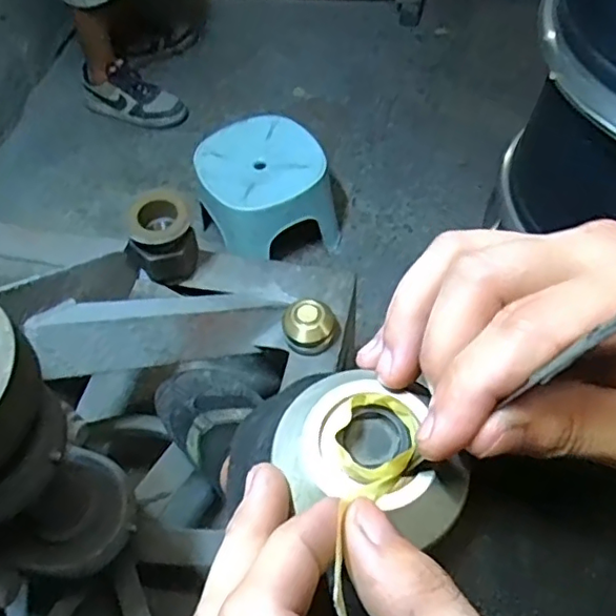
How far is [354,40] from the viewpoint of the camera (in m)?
1.43

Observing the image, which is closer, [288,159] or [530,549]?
[530,549]

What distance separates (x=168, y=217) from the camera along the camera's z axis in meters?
0.74

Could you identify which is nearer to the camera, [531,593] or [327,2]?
[531,593]

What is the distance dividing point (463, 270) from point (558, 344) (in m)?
0.03

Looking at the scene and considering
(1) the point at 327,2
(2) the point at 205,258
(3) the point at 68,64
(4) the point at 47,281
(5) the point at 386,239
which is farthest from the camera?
(1) the point at 327,2

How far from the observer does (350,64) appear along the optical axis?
1.39 m

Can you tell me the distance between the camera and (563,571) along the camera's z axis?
20.5 cm

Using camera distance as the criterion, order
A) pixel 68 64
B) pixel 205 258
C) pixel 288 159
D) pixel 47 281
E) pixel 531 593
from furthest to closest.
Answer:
pixel 68 64 > pixel 288 159 > pixel 205 258 > pixel 47 281 > pixel 531 593

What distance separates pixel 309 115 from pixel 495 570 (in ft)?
3.92

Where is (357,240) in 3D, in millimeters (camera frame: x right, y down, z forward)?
(94, -127, 1124)

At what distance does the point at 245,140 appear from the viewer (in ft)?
3.43

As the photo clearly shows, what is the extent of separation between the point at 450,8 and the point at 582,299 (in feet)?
4.82

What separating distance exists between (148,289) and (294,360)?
22.4 cm

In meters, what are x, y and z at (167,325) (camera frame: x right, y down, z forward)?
(-0.153, 0.019, 0.656)

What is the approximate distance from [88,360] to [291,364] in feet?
0.74

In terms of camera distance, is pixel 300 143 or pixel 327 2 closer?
pixel 300 143

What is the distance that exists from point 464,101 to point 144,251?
859 millimetres

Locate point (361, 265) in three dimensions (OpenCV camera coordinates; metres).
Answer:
(0.097, -0.078, 1.097)

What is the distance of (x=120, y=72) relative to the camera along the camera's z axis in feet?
4.21

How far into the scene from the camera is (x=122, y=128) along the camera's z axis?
1.30m

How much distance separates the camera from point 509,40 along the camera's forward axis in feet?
4.54

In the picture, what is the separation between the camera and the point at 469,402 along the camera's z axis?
153mm
